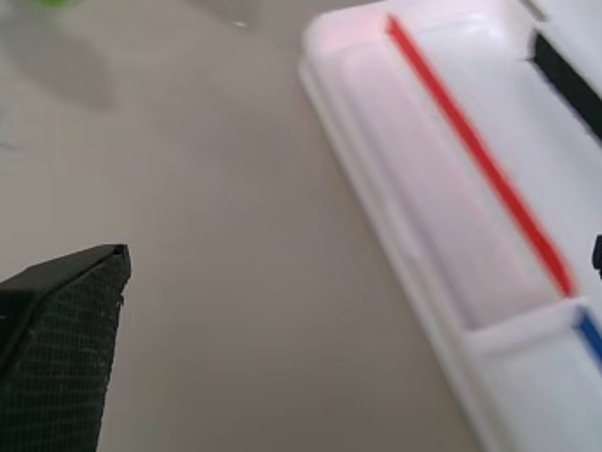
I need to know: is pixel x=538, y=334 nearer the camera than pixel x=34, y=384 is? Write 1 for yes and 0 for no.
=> 0
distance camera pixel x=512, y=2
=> 0.283 m
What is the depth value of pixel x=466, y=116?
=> 0.253 m
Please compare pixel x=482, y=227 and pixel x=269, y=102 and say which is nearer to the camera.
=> pixel x=482, y=227
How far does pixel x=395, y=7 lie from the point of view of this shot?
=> 0.269 m
